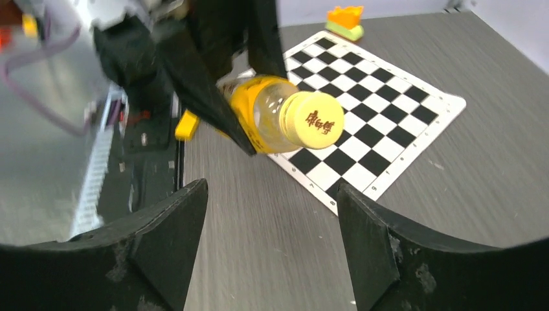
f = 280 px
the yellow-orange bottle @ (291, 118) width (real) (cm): 5.0
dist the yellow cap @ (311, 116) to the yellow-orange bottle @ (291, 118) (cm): 1.1
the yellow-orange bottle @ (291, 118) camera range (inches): 5.8
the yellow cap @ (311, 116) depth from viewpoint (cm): 14.5
